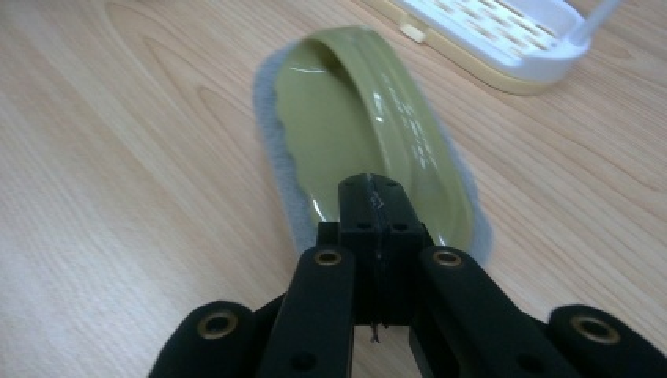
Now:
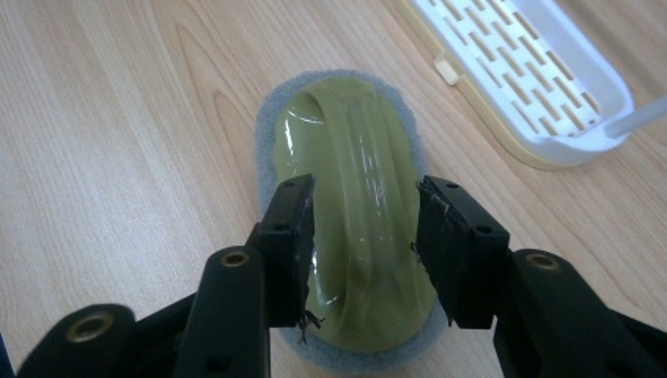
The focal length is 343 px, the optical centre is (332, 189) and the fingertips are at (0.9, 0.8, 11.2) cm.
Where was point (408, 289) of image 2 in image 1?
[452, 188]
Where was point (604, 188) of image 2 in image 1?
[584, 99]
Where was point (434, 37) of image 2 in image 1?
[392, 3]
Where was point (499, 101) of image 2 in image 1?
[470, 40]
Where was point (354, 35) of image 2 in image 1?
[320, 19]
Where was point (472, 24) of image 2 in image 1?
out of view
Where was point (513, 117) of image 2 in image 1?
[487, 50]
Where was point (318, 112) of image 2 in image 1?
[320, 61]
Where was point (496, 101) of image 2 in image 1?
[467, 41]
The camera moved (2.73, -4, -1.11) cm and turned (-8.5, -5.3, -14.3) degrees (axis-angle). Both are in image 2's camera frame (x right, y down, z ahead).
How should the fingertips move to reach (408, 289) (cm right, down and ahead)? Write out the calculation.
In image 1: (452, 188)
Lens distortion: small
Corrected for the turn = (452, 188) rotated by (8.5, 5.3, 14.3) degrees = (492, 171)
Parallax in y = 171 - 289 = -118 px
Pixels from centre = 171 - 189 = -18 px
Depth = (focal length × move down - pixels from centre × move ahead) / parallax = (343 × (-4) - (-18) × (-1.11)) / (-118) = (-1372 - 19.98) / (-118) = -1391.98 / (-118) = 11.8 cm
Right of the camera = (x - centre x) × depth / focal length = (408 - 332) × 11.8 / 343 = 2.6 cm
Down from the camera = (y - centre y) × depth / focal length = (289 - 189) × 11.8 / 343 = 3.4 cm
From the fingertips = (right, down, depth) - fingertips = (2.6, 3.4, 11.8) - (0.9, 0.8, 11.2) = (1.7, 2.6, 0.6) cm
Is that point where the fingertips would close? no
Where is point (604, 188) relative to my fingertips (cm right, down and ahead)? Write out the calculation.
In image 1: (584, 99)
Lens distortion: small
Corrected for the turn = (584, 99) rotated by (8.5, 5.3, 14.3) degrees = (672, 112)
Parallax in y = 112 - 188 = -76 px
Pixels from centre = 112 - 189 = -77 px
Depth = (focal length × move down - pixels from centre × move ahead) / parallax = (343 × (-4) - (-77) × (-1.11)) / (-76) = (-1372 - 85.47) / (-76) = -1457.47 / (-76) = 19.2 cm
Right of the camera ≈ 15.5 cm
Down from the camera ≈ -0.1 cm
From the fingertips = (right, down, depth) - fingertips = (15.5, -0.1, 19.2) - (0.9, 0.8, 11.2) = (14.6, -0.9, 8.0) cm
Is that point where the fingertips would close? no
